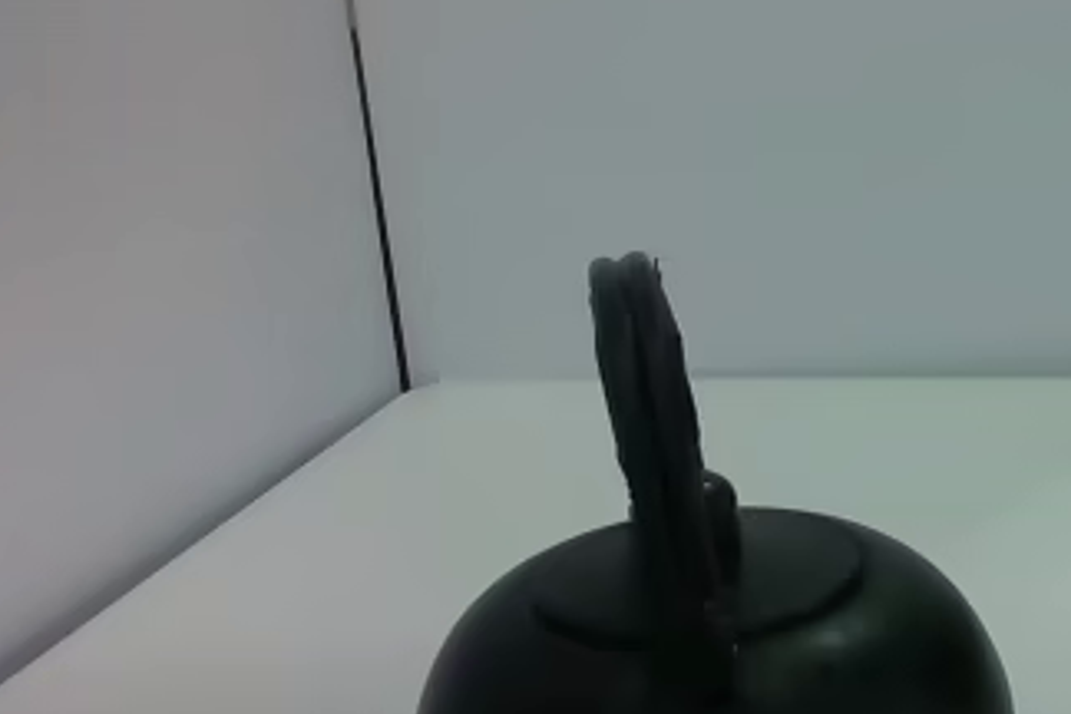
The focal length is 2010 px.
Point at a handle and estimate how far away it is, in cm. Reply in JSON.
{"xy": [682, 514], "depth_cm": 40.2}
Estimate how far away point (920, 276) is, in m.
0.85
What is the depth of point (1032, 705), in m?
0.56
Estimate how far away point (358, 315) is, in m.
0.86
